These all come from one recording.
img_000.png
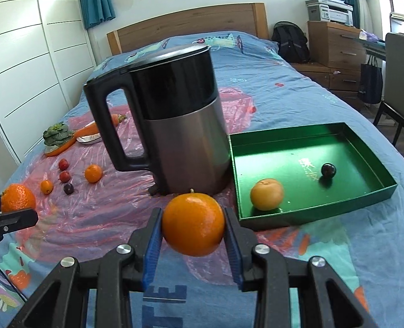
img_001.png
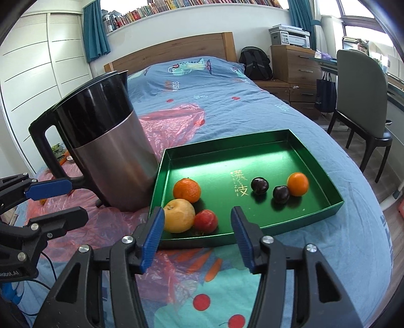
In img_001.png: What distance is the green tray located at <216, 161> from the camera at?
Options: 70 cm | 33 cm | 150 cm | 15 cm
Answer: 33 cm
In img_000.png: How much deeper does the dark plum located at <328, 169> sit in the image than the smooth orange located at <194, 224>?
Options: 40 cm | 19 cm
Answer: 19 cm
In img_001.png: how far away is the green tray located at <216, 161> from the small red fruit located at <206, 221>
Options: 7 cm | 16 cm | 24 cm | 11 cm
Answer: 16 cm
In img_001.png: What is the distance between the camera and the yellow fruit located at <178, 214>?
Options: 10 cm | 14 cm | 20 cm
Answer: 20 cm
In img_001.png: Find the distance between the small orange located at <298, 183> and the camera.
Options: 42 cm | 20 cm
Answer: 20 cm
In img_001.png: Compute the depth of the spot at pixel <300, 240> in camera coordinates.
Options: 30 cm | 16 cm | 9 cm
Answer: 16 cm
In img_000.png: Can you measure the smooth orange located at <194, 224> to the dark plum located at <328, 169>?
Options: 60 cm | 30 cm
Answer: 30 cm
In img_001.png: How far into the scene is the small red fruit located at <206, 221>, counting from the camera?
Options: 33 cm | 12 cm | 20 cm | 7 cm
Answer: 20 cm
